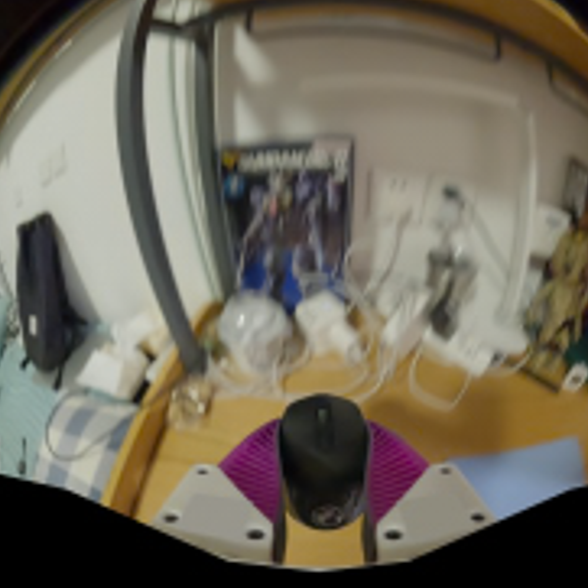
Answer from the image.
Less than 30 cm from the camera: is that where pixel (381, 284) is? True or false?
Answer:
false
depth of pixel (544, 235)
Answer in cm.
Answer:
~33.5 cm
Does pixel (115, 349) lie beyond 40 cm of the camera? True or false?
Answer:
true
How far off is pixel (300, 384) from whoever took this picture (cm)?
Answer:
~39.6 cm
